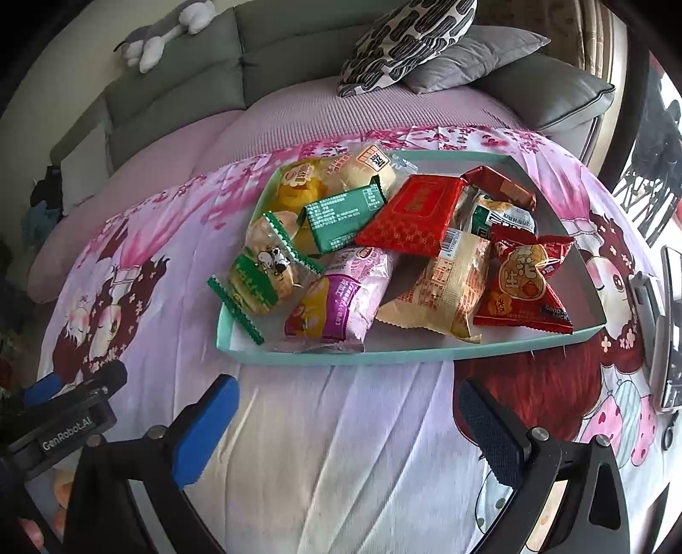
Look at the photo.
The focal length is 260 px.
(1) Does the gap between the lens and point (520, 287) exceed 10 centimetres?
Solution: yes
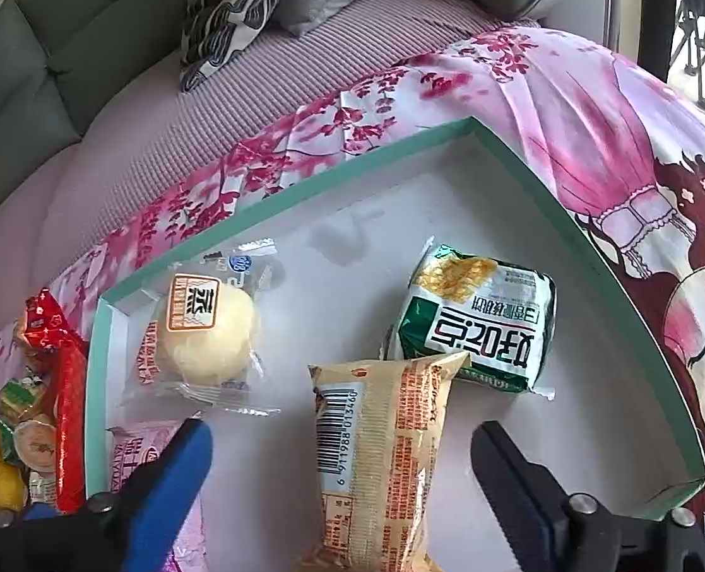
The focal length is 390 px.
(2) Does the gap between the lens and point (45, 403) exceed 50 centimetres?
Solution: no
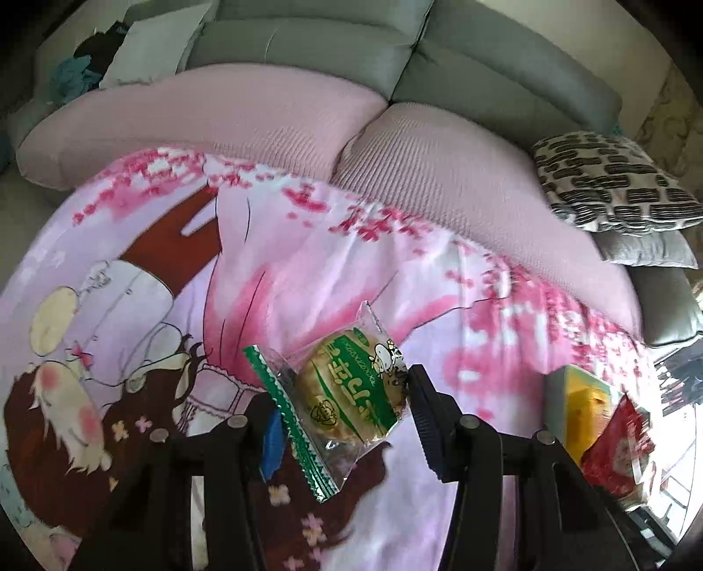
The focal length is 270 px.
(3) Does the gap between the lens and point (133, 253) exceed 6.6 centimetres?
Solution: yes
